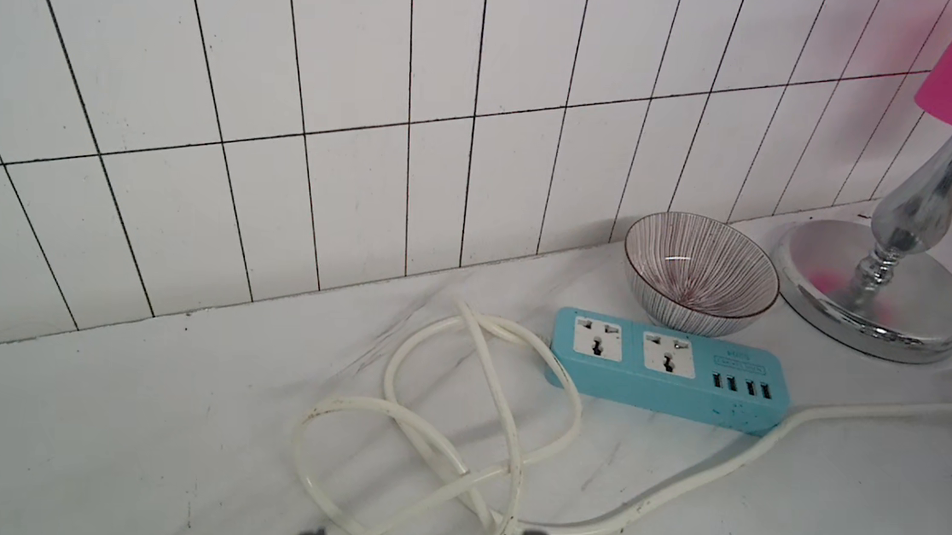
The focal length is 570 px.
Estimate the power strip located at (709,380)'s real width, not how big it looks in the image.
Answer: 5 cm
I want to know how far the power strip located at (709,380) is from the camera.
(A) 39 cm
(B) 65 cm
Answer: (A)
